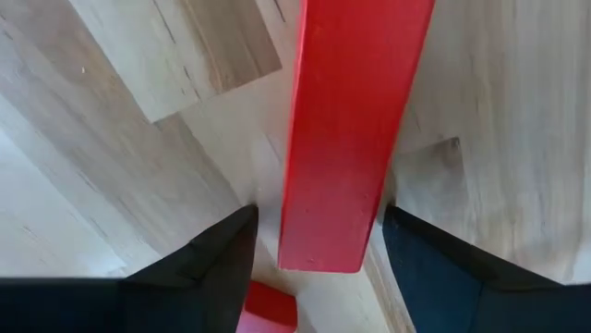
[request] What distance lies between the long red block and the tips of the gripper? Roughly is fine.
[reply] 4 centimeters.
